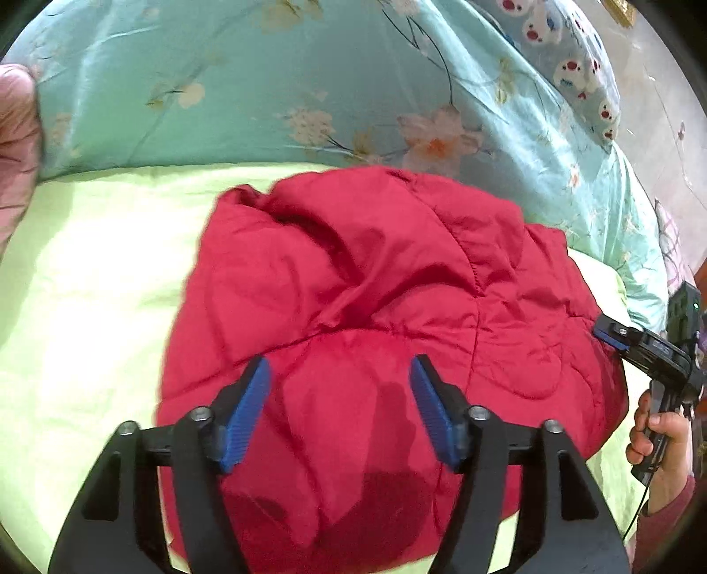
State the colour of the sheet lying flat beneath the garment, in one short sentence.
The sheet is pale green.
depth of the turquoise floral quilt at (264, 79)
Tell me briefly.
Looks like 20.9 cm.
Report the point-to-point distance between point (222, 74) and the turquoise floral quilt at (264, 79). Tell me briefly.
Estimated: 4.6 cm.
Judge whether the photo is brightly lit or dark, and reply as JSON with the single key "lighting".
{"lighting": "brightly lit"}
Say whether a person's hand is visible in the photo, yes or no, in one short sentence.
Yes, a person's hand is visible at the right side.
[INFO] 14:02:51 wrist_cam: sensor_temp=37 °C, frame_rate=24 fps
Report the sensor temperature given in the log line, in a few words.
37 °C
